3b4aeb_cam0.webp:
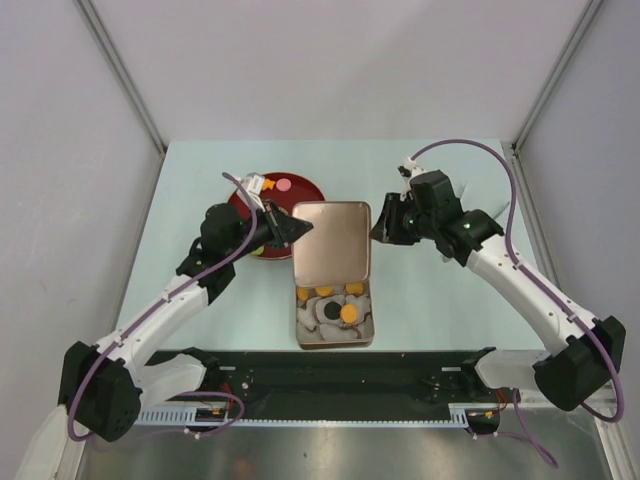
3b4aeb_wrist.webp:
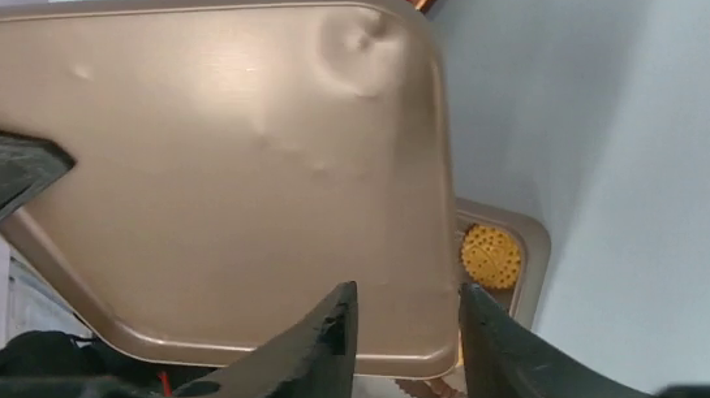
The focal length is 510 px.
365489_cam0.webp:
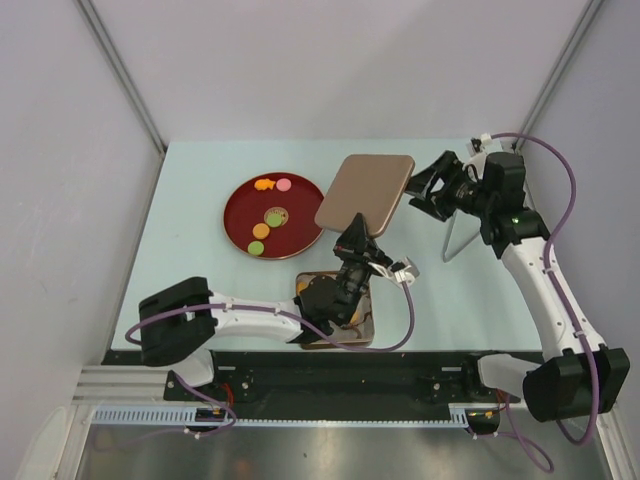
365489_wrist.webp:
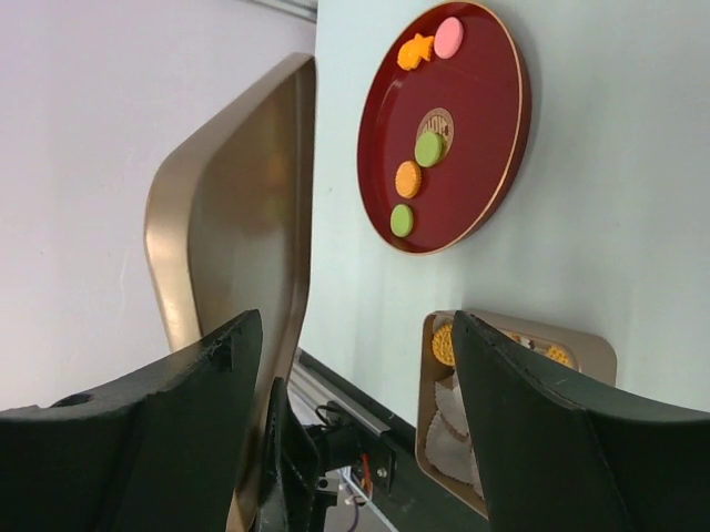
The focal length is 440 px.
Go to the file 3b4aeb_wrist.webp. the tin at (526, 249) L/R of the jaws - Right.
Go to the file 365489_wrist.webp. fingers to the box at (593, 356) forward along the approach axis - 8.1 cm.
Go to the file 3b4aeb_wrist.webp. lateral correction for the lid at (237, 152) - Left.
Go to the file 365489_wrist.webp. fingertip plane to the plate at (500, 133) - 31.6 cm.
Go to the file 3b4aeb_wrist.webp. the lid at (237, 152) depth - 17.8 cm.
